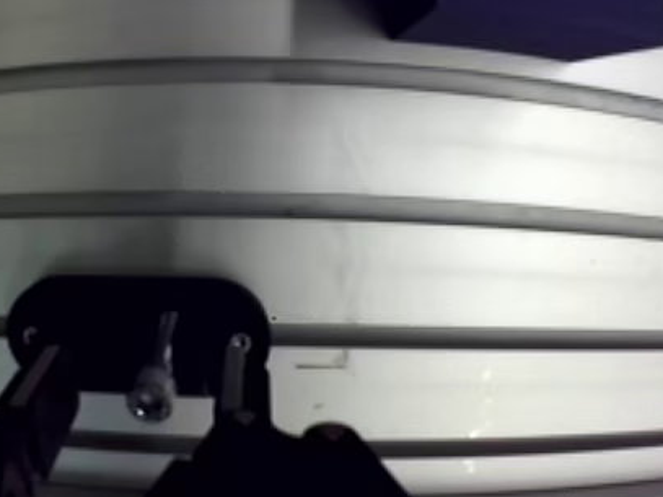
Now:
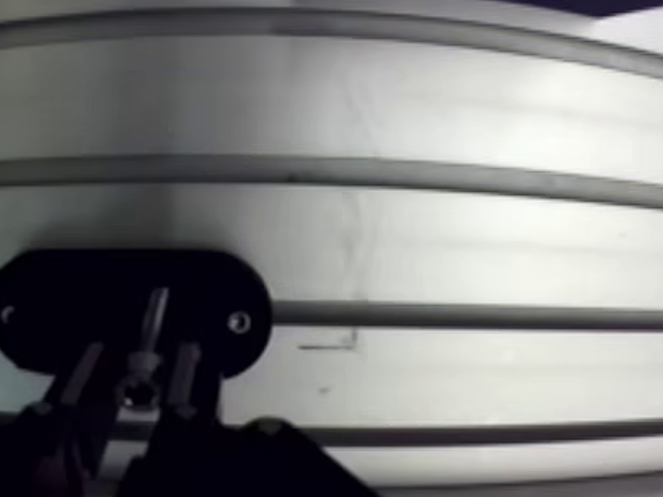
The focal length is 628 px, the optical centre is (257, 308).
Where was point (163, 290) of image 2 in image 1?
[172, 314]
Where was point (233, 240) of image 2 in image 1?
[234, 268]
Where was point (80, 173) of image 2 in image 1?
[95, 207]
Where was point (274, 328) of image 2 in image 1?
[272, 348]
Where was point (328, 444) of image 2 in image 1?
hidden
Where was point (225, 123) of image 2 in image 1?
[227, 162]
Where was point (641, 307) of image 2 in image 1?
[612, 327]
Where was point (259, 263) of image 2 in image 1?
[258, 289]
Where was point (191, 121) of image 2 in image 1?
[196, 161]
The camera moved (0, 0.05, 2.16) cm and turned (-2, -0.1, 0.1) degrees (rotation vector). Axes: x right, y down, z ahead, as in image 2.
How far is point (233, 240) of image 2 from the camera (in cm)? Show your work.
In image 1: (234, 268)
Lens distortion: small
Without the rotation = (234, 268) rotated by (2, 0.1, -0.1) degrees = (235, 246)
Disparity in y = 246 − 240 = 6 px, too small to triangulate
Estimated depth ≈ 21.2 cm
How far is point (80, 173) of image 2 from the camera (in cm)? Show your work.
In image 1: (95, 207)
Lens distortion: too large to triangulate
Estimated depth ≈ 21.0 cm
